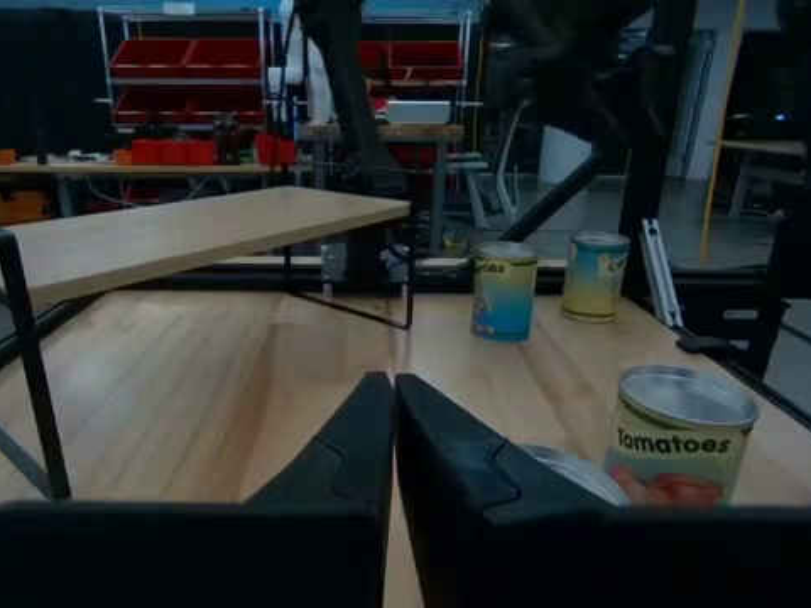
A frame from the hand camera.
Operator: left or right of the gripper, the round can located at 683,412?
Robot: Right
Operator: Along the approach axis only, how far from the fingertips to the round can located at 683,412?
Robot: 6.4 in
